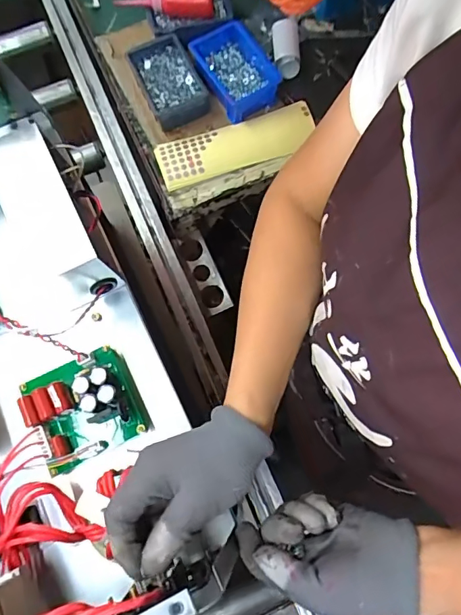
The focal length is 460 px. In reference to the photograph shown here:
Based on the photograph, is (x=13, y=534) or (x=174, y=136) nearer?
(x=13, y=534)

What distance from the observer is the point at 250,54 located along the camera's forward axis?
0.815 m

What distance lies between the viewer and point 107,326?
1.609 ft

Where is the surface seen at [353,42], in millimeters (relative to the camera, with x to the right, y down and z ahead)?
(219, -470, 819)

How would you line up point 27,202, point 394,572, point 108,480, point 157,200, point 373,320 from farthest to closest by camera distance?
1. point 157,200
2. point 27,202
3. point 108,480
4. point 394,572
5. point 373,320

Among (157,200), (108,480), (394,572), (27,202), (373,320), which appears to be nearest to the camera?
(373,320)

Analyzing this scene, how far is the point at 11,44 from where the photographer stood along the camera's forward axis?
89.8cm

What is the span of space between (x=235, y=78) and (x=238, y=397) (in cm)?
65.5

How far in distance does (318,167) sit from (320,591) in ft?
1.015

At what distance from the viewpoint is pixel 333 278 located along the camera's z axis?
30.4 centimetres

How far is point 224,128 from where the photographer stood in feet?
2.543

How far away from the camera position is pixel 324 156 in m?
0.357

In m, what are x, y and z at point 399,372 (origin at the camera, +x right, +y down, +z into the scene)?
(0.095, 0.037, 0.261)

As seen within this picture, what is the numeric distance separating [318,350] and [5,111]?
1.275 feet

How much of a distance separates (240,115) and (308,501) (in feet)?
2.081

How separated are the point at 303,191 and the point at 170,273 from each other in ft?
1.316

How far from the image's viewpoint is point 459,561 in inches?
12.88

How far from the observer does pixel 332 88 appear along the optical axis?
2.700 feet

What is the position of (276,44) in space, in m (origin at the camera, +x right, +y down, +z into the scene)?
(0.083, -0.472, 0.826)

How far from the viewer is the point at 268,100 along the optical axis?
796mm

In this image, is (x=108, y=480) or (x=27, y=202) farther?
(x=27, y=202)

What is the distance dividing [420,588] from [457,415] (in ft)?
0.519
